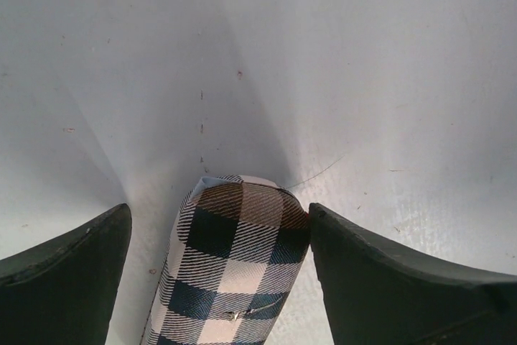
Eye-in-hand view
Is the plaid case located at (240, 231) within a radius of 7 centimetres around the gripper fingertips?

yes

